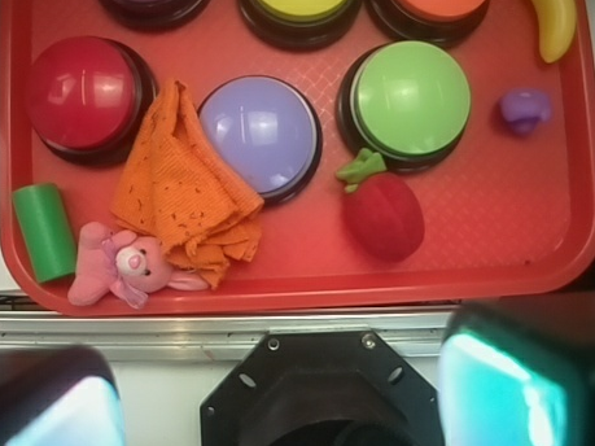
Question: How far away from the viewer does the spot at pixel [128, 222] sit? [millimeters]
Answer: 263 millimeters

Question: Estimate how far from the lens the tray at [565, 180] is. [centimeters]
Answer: 29.8 centimeters

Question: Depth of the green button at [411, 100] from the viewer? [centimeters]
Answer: 25.8 centimeters

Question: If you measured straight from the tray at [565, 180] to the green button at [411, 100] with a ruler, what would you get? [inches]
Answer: 5.3 inches

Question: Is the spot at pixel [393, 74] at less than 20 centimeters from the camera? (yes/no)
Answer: no

